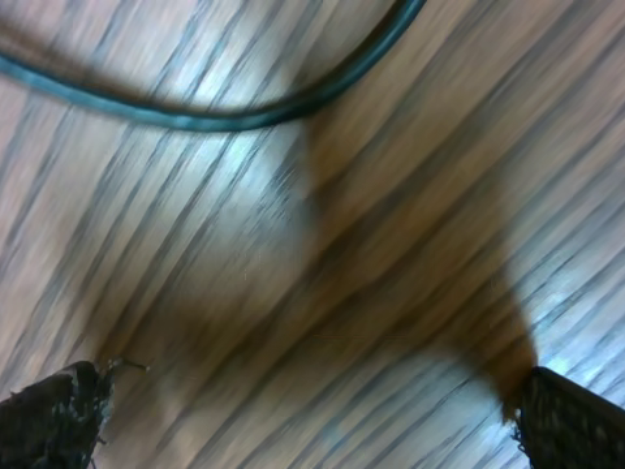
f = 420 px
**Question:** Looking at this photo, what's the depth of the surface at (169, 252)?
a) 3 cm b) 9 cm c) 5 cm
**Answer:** b)

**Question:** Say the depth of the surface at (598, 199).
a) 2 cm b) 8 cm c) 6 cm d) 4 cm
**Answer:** b)

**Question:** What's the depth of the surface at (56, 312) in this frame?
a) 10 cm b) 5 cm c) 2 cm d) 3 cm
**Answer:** a)

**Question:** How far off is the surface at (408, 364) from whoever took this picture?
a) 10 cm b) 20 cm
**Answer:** a)

